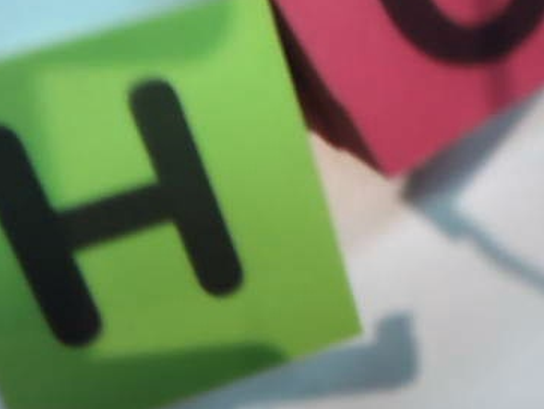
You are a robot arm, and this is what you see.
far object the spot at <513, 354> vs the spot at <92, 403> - the spot at <513, 354>
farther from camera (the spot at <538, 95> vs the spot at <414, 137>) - the spot at <538, 95>
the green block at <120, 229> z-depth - 3.7 inches
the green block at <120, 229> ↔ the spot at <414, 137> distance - 1.6 inches
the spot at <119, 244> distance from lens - 3.7 inches
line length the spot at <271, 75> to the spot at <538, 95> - 3.2 inches
